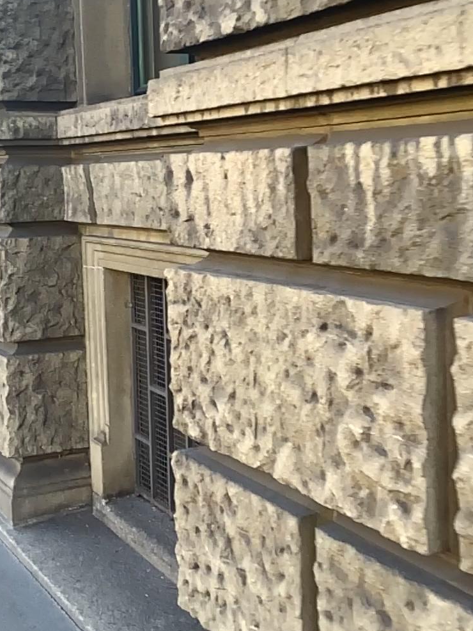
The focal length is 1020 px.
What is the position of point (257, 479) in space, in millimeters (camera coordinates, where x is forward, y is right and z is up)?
(2416, 49, -382)

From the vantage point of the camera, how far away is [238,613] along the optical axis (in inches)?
101

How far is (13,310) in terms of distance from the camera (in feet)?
14.4

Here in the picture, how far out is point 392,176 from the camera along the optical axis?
188 centimetres

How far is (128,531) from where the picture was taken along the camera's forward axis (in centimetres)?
410

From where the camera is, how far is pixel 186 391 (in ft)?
8.74

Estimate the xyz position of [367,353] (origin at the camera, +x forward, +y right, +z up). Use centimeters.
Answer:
(197, 25, -7)

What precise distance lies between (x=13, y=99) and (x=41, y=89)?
13 cm

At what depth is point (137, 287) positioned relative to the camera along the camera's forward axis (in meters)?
4.21

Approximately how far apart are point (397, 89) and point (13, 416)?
3038mm

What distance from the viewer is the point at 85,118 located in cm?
399

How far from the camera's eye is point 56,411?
14.7 ft

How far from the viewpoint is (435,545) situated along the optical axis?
187 cm

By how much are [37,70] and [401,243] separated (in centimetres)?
274

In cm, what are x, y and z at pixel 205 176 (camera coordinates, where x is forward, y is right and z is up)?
(253, -8, 35)
